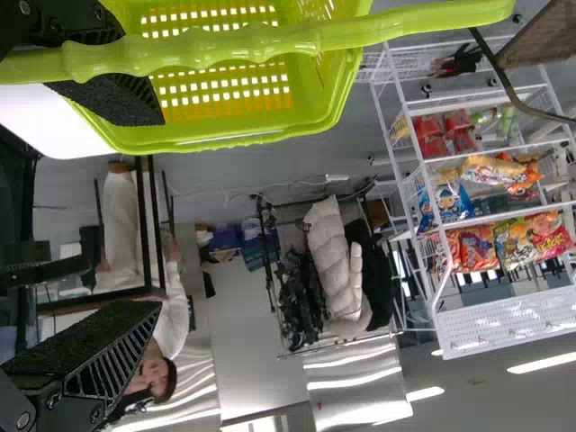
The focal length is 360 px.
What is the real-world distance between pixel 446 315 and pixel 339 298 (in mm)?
1836

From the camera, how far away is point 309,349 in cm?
337.9

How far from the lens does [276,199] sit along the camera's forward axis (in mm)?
3645

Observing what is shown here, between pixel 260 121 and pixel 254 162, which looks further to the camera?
pixel 254 162

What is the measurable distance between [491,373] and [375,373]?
294.3 cm

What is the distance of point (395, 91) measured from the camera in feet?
6.932

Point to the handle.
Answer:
(190, 49)

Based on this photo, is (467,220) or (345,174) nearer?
(467,220)

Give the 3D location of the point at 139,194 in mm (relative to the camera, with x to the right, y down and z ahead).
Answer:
(-759, -91, 1818)

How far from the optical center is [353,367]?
363.3cm

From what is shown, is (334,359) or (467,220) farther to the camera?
(334,359)

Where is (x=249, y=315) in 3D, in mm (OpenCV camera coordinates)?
(-512, 1407, 4829)

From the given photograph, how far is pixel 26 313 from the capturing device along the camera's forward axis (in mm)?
1090

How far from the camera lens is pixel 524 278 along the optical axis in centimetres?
539.3

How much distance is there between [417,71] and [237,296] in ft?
12.633

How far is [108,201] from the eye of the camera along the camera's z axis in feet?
7.223

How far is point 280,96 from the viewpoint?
0.425m

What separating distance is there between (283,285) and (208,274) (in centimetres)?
196.6
